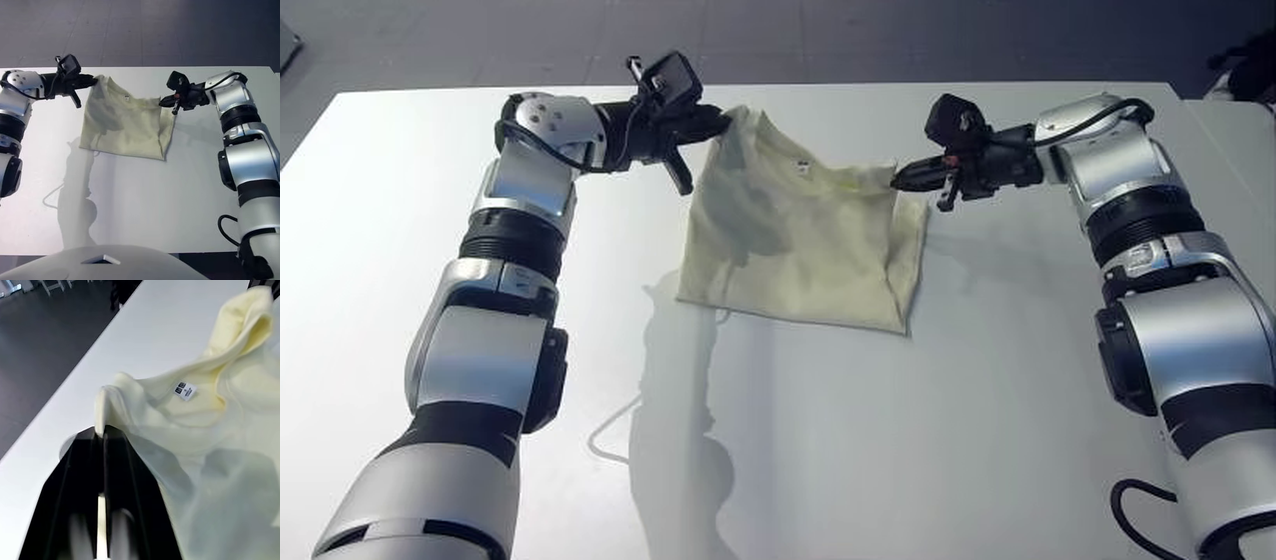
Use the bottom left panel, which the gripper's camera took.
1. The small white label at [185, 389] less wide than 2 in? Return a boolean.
true
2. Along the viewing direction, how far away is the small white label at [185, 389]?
The depth is 19.9 cm.
